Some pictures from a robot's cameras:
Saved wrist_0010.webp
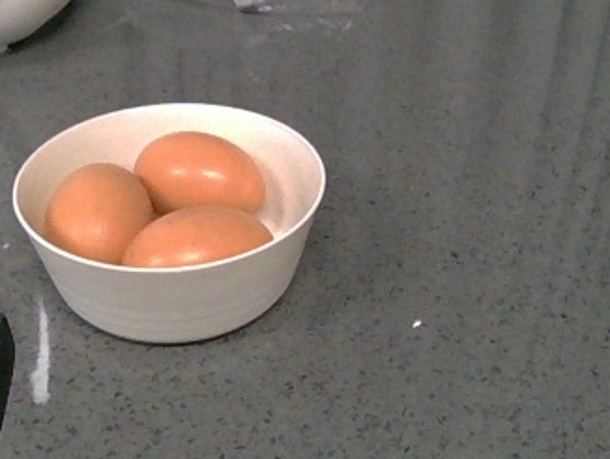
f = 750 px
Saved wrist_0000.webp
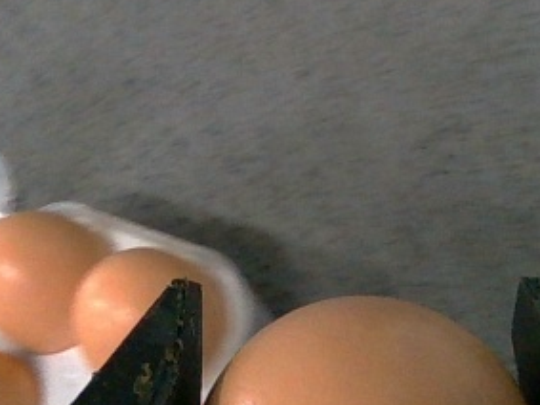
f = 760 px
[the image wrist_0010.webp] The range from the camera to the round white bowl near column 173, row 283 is 23.8 centimetres.
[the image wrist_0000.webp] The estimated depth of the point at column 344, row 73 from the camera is 28.7 centimetres.
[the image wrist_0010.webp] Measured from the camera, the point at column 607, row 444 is 24.7 centimetres away.
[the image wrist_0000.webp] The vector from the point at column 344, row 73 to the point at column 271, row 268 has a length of 8.1 centimetres.
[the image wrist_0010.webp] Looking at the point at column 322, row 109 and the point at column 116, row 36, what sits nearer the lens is the point at column 322, row 109.
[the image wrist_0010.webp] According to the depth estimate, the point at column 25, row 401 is 24.8 centimetres from the camera.
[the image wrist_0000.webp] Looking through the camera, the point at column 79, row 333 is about 21.5 centimetres away.
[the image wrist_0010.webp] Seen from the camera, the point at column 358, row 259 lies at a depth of 31.8 centimetres.
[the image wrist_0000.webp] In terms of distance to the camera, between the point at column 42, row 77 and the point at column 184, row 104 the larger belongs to the point at column 42, row 77.
